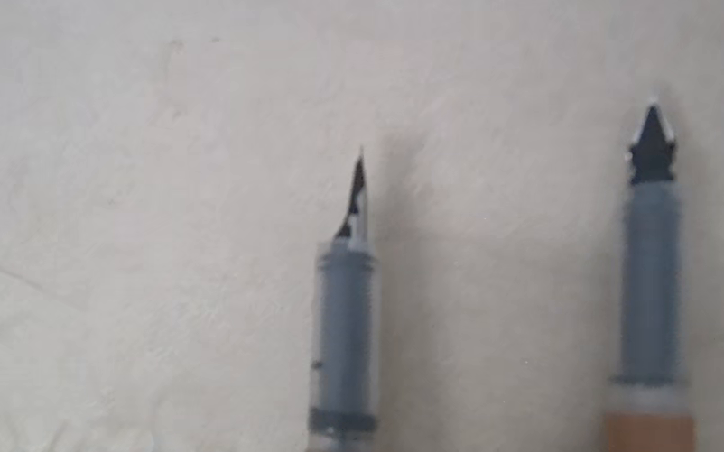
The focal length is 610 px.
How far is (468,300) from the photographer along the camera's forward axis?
0.338 ft

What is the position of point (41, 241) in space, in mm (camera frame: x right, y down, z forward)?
(-66, 4, 125)

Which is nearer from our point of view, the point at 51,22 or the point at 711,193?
the point at 711,193

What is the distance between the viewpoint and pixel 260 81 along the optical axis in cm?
12.3

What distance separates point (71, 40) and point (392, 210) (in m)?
0.079

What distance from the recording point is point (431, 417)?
0.326ft

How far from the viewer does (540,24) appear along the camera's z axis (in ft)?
0.371

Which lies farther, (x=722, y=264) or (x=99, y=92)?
(x=99, y=92)

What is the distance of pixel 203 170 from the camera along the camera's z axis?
12.0 cm

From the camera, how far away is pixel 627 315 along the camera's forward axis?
0.300 ft

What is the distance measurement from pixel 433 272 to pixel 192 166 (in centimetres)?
5.1

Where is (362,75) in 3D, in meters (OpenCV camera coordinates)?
(0.000, -0.025, 0.118)

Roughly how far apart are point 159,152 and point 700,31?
97 millimetres

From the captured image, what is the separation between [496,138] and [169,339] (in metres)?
0.068

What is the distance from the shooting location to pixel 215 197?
11.9 centimetres

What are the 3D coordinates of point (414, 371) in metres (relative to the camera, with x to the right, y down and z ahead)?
(0.009, 0.024, 0.102)

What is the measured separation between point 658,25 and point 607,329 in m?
0.047

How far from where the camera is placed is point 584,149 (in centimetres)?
10.6

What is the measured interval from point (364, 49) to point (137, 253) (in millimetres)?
56

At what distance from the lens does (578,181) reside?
10.4 cm
